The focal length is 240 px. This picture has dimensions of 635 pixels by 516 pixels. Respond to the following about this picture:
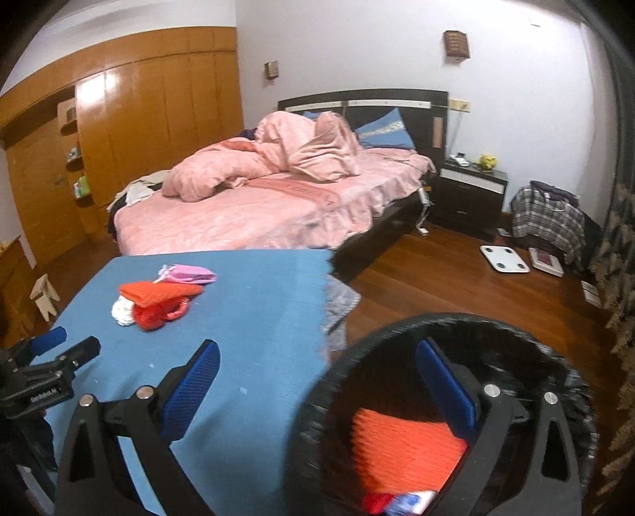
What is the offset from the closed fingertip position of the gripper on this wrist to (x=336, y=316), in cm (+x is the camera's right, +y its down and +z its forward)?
(3.7, 5.5, 35.5)

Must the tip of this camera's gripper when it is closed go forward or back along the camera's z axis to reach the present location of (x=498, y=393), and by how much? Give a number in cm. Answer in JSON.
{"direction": "back", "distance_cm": 7.0}

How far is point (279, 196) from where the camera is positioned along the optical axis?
2.959ft

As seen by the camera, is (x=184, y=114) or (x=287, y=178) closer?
(x=287, y=178)

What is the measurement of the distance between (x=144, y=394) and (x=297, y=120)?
1.406 metres

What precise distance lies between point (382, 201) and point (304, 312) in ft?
3.332

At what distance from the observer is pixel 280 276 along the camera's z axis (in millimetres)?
389

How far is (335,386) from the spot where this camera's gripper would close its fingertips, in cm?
9.9

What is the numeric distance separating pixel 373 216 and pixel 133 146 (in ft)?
9.492

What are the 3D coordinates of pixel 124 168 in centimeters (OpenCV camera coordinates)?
(-230.8, -121.6, 203.2)

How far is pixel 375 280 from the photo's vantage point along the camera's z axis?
1.182m

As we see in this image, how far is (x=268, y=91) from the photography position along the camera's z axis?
97.44 inches

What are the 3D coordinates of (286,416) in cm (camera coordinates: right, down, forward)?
(-3.0, 13.9, 20.2)

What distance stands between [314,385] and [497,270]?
141.3 centimetres

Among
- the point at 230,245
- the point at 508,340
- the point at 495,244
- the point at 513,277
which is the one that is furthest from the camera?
the point at 495,244

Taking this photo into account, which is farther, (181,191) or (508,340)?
(181,191)

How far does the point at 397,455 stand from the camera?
0.201 meters

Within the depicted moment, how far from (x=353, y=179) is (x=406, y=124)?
114.0 cm

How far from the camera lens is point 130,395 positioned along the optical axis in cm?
20.2

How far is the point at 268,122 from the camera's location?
3.933ft

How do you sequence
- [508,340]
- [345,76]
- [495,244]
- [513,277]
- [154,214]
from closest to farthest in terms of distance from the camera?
[508,340] → [154,214] → [513,277] → [495,244] → [345,76]

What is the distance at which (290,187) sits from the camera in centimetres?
97.9

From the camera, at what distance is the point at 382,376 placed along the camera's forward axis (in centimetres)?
25.4

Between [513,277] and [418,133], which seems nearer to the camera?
[513,277]

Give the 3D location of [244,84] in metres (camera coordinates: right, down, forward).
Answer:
(-1.061, -2.702, 2.663)

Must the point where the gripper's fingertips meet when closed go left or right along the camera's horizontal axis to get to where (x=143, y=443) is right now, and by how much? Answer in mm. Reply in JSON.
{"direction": "left", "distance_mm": 48}

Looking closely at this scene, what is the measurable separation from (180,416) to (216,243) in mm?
622
